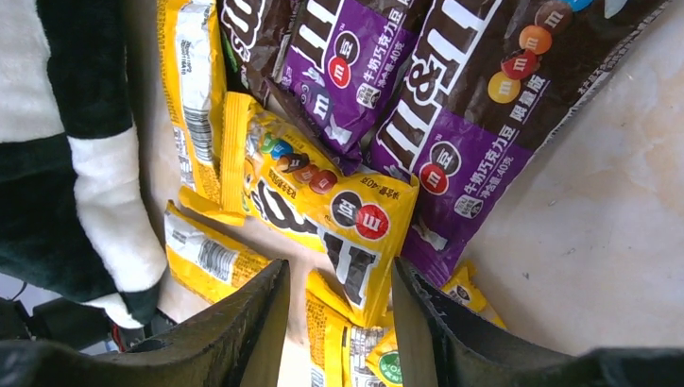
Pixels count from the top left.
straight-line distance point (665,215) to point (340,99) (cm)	11.1
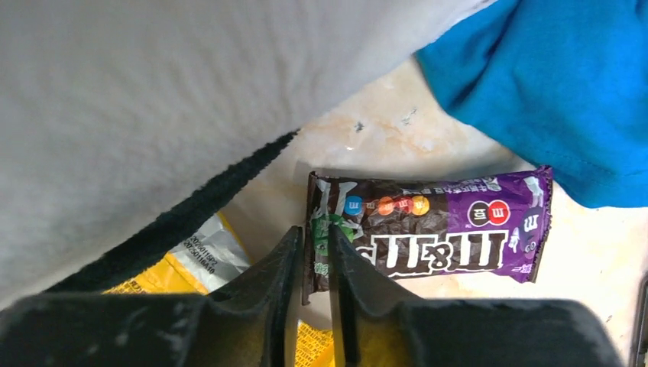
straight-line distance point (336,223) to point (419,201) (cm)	3.7
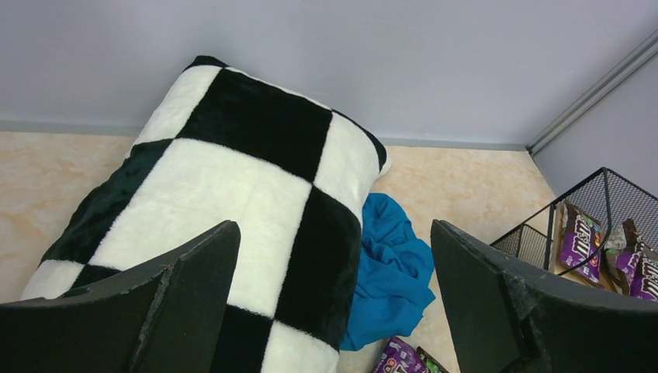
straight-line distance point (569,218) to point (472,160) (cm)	32.1
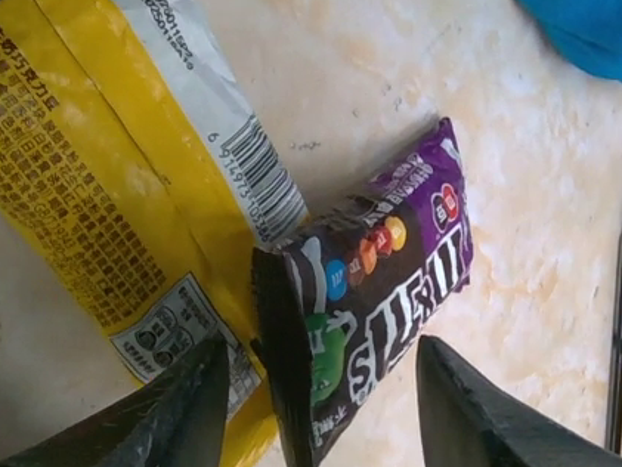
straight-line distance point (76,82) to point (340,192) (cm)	9.2
